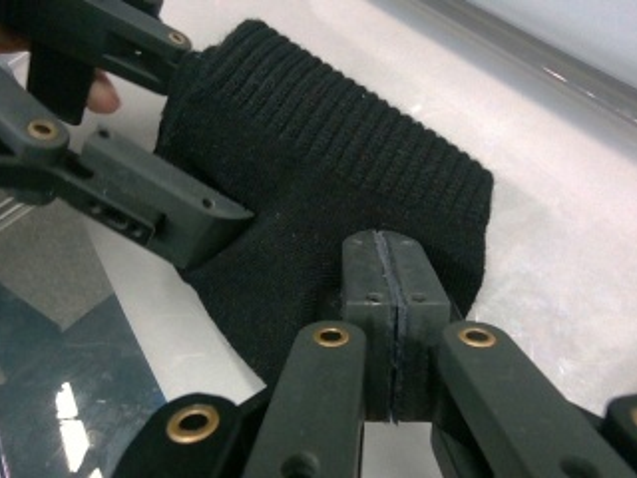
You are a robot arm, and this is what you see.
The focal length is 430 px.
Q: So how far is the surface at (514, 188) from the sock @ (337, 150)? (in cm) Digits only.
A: 7.0
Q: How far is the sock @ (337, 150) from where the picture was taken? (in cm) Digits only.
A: 9.9
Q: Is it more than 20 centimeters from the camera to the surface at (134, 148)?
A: No.
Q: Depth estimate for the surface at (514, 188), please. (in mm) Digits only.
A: 137
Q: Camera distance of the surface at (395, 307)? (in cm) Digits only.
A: 7.1
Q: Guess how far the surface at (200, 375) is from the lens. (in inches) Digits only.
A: 5.2
